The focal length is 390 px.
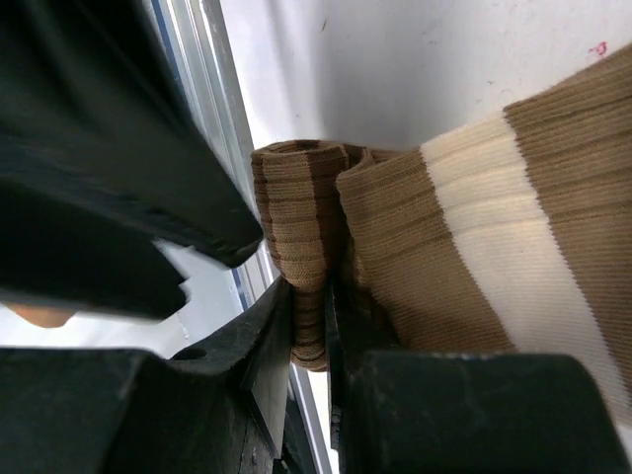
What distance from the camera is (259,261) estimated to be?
25.4cm

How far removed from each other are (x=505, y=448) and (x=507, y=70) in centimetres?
7.9

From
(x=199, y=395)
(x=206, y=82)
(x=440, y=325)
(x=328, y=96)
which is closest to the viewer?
(x=199, y=395)

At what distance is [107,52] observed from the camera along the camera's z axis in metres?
0.06

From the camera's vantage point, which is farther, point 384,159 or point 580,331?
point 384,159

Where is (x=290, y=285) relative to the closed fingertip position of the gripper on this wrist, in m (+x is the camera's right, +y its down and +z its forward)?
(-0.006, -0.002, -0.019)

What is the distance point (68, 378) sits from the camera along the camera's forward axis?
0.106 feet

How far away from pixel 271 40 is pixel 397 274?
0.353ft

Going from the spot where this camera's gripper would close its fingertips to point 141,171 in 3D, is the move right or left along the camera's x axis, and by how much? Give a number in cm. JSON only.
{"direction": "left", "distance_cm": 2.5}

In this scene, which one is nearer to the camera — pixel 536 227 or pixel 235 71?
pixel 536 227

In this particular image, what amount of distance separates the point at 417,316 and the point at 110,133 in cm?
8.5

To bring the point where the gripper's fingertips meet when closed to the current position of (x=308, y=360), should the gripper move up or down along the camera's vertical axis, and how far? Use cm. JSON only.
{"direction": "down", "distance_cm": 2.7}

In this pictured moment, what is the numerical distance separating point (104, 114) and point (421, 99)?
0.08 metres

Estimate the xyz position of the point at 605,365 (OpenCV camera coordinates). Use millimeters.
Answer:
(58, 27, 80)

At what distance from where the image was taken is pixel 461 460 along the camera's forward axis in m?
0.03

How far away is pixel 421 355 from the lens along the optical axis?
0.110ft

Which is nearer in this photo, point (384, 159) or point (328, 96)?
point (384, 159)

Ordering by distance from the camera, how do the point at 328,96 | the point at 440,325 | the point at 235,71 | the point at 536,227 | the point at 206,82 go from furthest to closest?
the point at 206,82 > the point at 235,71 > the point at 328,96 > the point at 440,325 > the point at 536,227

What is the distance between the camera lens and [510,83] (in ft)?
0.27

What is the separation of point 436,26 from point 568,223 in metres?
0.06

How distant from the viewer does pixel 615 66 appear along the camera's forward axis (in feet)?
0.20

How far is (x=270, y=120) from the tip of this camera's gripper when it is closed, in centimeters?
7.9

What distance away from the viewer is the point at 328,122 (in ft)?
0.47

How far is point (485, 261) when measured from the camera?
0.295ft

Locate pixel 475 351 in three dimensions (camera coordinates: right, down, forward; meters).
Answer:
(0.040, 0.030, 0.101)

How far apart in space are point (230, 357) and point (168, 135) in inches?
1.69

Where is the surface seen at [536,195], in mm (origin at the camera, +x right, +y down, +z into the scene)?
(42, -8, 75)
